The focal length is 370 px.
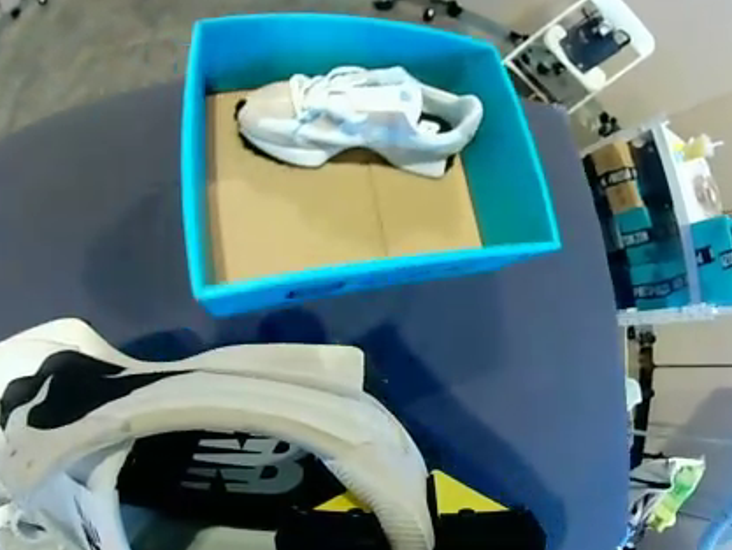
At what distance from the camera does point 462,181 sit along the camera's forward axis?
51.8cm

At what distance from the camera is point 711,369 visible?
1224 millimetres

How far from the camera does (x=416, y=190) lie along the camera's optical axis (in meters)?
0.489

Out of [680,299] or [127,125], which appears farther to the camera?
[680,299]

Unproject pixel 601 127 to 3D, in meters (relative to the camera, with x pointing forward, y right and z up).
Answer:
(2.009, 1.525, 1.083)

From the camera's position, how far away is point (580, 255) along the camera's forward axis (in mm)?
583

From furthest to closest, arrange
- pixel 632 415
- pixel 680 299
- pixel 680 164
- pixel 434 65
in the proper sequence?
pixel 632 415 > pixel 680 299 > pixel 680 164 > pixel 434 65

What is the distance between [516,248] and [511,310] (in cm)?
18.0

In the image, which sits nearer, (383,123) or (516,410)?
(383,123)

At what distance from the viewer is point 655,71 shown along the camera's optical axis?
54.96 inches

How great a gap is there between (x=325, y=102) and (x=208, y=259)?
7.82 inches

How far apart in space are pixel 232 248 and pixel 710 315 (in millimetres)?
1385

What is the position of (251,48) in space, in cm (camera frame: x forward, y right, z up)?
(36.0, -13.9, 26.8)

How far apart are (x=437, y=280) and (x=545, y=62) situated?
218.3cm

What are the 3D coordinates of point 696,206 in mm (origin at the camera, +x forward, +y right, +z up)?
(965, 1205, 329)

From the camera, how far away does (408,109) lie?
1.236 feet

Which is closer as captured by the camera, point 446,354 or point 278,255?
point 278,255

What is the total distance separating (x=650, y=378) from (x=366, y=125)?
214.1 cm

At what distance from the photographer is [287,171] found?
43.6 centimetres

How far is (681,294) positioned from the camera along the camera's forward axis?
1.117 meters

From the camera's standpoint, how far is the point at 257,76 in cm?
41.6

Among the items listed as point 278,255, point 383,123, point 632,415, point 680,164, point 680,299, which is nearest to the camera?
point 383,123

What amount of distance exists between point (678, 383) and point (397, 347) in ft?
6.386
